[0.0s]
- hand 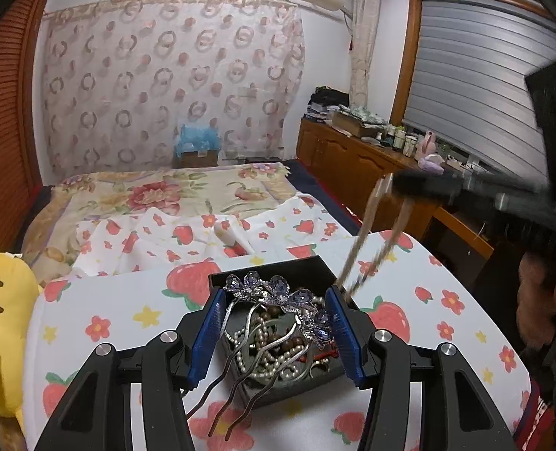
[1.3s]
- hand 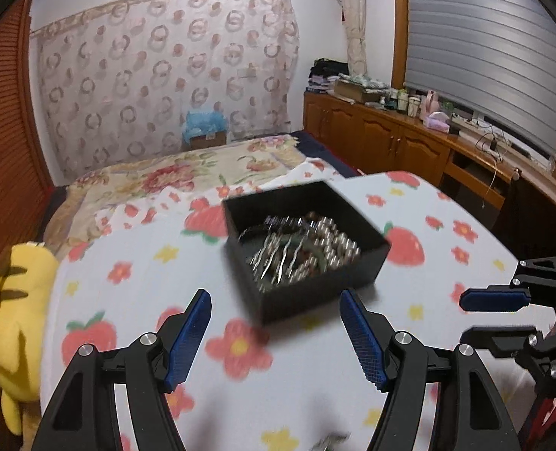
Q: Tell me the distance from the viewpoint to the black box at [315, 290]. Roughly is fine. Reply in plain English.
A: That's 7 in.
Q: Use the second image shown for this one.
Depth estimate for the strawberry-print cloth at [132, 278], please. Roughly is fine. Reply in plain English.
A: The depth is 9 in.
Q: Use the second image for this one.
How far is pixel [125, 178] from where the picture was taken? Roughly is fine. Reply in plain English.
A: About 40 in.
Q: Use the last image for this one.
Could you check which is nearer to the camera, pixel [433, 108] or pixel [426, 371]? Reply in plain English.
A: Pixel [426, 371] is the nearer one.
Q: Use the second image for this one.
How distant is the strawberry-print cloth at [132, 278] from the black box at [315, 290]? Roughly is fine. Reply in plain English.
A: Looks like 8 in.
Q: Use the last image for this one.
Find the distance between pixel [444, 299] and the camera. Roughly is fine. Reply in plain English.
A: Its depth is about 8 in.
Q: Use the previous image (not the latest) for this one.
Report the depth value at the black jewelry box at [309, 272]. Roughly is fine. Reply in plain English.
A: Looks like 11 in.
